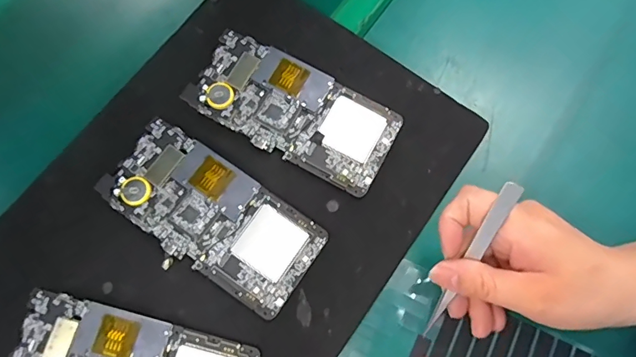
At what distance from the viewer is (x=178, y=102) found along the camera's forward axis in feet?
1.089

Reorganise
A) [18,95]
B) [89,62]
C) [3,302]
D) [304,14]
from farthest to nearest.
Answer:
[89,62], [18,95], [304,14], [3,302]

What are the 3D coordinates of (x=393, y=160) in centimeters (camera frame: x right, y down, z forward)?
(5.7, -1.4, 33.4)

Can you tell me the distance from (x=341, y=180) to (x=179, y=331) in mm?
151

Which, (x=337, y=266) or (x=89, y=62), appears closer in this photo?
(x=337, y=266)

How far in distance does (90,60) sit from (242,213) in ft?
2.109

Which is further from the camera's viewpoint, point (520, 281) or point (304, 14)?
point (304, 14)

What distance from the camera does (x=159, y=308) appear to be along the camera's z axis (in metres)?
0.300

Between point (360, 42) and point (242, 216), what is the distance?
0.169m

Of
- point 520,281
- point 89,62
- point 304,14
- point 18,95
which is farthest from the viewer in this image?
point 89,62

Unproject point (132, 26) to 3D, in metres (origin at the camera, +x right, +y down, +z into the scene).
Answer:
(-0.343, -0.283, 0.821)

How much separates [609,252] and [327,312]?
0.178 meters

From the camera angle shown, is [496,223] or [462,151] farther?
[462,151]

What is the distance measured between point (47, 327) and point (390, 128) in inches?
10.71

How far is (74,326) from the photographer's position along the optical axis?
28.8 cm

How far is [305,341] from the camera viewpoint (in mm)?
301

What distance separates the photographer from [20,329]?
0.286 meters

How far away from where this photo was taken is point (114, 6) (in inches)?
31.19

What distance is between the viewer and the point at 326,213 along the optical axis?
32.2 centimetres

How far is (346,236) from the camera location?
318 mm

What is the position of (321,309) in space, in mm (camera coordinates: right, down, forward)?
(3, 91, 307)

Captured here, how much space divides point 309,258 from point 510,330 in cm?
14.6

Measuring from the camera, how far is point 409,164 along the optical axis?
335 millimetres
